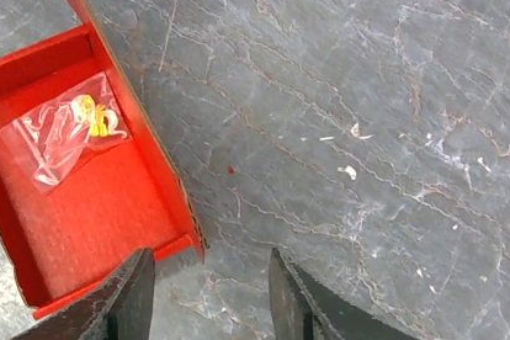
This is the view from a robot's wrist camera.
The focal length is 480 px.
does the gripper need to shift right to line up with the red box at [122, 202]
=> No
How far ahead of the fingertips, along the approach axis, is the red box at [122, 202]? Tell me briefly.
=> 83 millimeters in the pointing direction.
